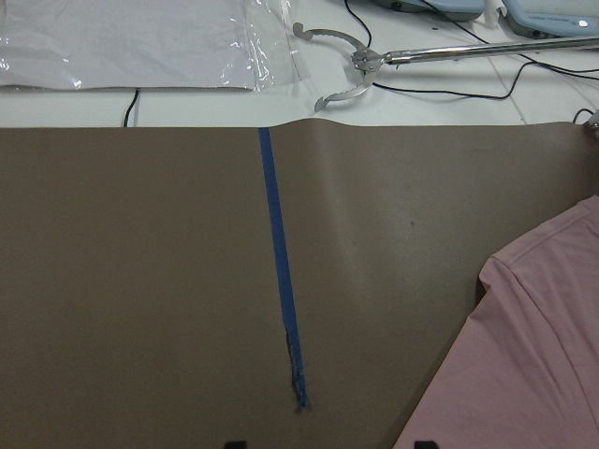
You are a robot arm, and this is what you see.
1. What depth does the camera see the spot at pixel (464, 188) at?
about 416 mm
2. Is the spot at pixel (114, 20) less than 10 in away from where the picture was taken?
no
